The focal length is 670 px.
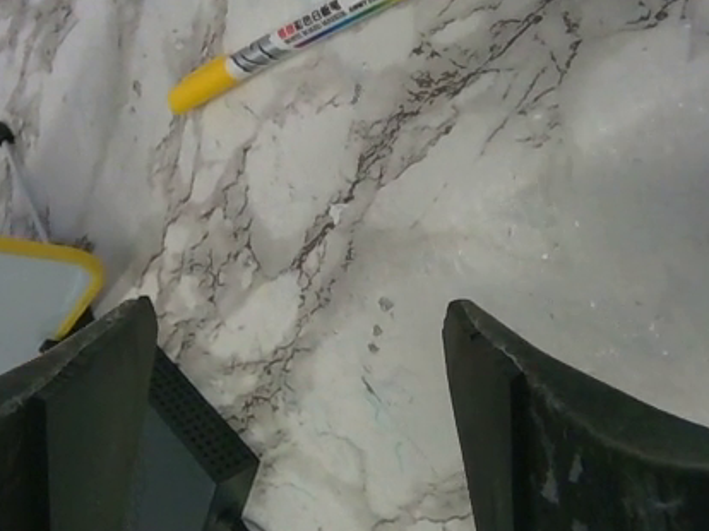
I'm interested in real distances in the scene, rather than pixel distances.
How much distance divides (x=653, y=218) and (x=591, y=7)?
56 mm

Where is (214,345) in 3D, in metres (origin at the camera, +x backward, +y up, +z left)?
(-0.314, -0.037, 0.066)

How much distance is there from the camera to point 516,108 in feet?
0.619

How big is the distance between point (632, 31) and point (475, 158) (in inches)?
2.18

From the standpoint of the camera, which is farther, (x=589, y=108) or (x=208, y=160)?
(x=208, y=160)

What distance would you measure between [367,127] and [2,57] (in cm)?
29.6

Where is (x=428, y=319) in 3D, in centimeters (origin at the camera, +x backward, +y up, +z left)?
(-22.7, -1.8, -2.5)

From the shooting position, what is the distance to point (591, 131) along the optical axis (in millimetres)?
177

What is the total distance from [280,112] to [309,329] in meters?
0.086

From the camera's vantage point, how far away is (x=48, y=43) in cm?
35.8

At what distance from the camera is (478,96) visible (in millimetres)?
195

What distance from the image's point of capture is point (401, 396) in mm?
244

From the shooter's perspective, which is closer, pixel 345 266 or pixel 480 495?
pixel 480 495

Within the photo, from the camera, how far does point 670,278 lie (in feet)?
0.567

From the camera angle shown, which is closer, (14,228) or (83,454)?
(83,454)

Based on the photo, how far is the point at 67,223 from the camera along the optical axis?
0.389 metres

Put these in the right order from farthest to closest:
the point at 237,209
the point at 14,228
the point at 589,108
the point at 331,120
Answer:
the point at 14,228, the point at 237,209, the point at 331,120, the point at 589,108

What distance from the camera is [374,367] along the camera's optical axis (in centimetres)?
24.9

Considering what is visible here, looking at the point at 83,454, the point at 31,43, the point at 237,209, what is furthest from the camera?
the point at 31,43

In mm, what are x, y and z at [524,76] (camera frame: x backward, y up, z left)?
(-185, 52, -47)

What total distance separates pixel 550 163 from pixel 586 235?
0.022 meters

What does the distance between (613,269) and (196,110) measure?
184 mm

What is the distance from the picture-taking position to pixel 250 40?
0.253 meters
